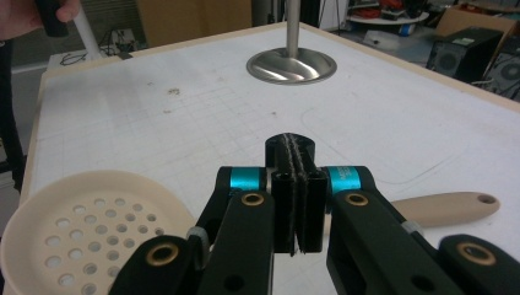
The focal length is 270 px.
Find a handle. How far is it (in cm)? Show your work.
Pixel: (451, 208)
Edges: (445, 193), (448, 223)
Size in the image = √((448 - 445)² + (223 - 193)²) = 30 px
Physical size ≈ 2.3 cm
Distance from the camera = focal length × physical size / size in the image = 270 × 2.3 / 30 = 20.7 cm
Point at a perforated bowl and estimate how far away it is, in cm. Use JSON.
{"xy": [80, 226], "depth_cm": 16.2}
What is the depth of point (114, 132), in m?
0.309
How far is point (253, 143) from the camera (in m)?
0.285
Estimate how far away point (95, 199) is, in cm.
17.7
